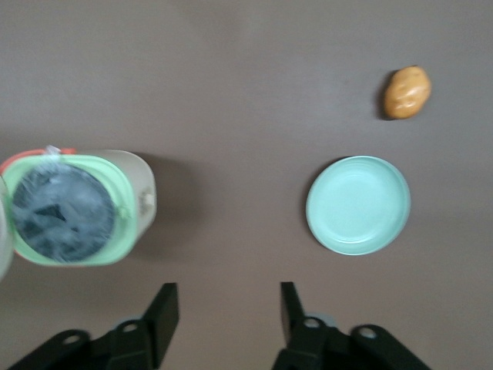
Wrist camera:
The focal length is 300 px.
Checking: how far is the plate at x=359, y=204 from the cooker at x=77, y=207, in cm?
48.8 cm
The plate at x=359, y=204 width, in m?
I'd say 0.207 m.
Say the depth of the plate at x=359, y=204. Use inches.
About 23.1 in from the camera.
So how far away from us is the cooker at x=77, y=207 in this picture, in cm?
Maybe 39.5 cm.
